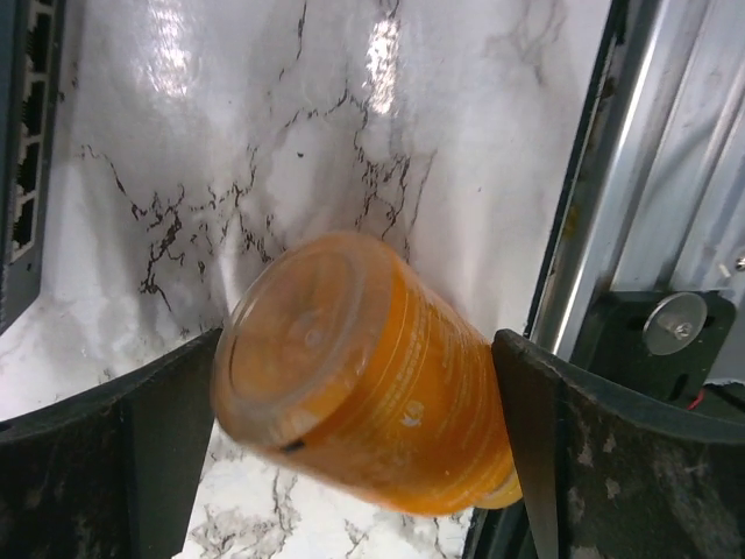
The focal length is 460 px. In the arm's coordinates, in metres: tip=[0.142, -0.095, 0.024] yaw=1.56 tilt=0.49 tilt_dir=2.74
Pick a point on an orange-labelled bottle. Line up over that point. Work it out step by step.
Orange-labelled bottle: at (353, 379)
Where the gripper would land: (358, 342)
Offset right in the picture ≈ -0.007 m
Offset up in the picture ≈ 0.019 m (measured in the arm's xy plane; from this camera angle, the point appears below the landing spot)
Picture right, in the arm's axes = (cos(yaw), sin(yaw)) = (cos(1.56), sin(1.56)) = (0.011, 1.000)
Picture up, in the arm's axes = (-sin(yaw), cos(yaw)) = (-1.000, 0.011)
Move = offset right · picture right + offset up · picture up = -0.007 · (0.011, 1.000) + 0.019 · (-1.000, 0.011) = (-0.019, -0.007) m
Goal = tip + move = (0.142, -0.095) + (-0.019, -0.007) = (0.123, -0.102) m
Distance to move = √((-0.019)² + (-0.007)²) = 0.02025 m
Lined up before the move (within 0.02 m)? 0.02025 ≥ 0.02, so no
